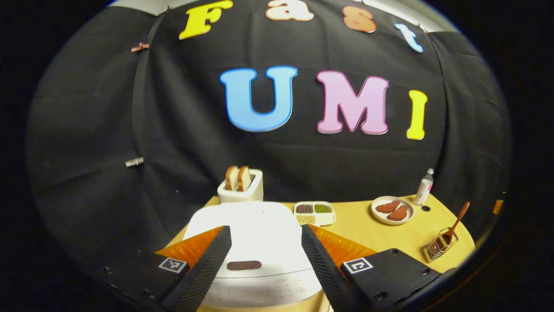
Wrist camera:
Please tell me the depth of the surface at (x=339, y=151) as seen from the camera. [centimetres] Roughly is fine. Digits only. 68
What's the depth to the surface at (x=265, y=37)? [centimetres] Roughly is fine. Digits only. 55
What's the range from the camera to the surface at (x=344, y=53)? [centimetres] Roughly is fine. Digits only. 55
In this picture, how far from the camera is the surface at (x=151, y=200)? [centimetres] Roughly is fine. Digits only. 68
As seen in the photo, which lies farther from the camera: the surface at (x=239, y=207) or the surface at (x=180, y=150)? surface at (x=180, y=150)
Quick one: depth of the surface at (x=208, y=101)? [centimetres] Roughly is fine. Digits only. 66
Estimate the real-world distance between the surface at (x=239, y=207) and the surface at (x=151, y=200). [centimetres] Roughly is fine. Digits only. 69
